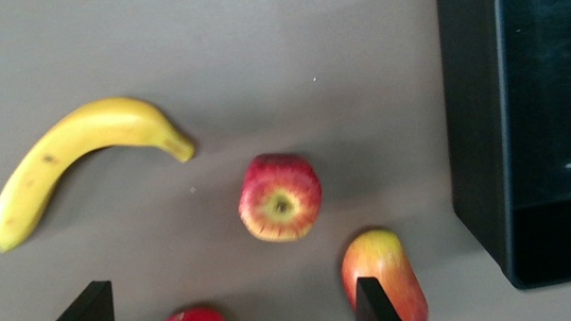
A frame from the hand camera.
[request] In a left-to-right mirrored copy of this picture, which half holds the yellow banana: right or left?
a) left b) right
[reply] b
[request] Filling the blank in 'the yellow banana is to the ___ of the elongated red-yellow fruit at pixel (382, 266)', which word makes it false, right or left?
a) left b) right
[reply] b
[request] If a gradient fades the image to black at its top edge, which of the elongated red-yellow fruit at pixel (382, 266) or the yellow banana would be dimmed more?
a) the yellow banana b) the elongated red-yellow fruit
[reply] a
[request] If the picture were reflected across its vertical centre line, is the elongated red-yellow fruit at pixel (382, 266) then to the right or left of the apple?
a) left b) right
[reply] a
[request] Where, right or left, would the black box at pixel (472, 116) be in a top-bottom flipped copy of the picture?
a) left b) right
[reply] b
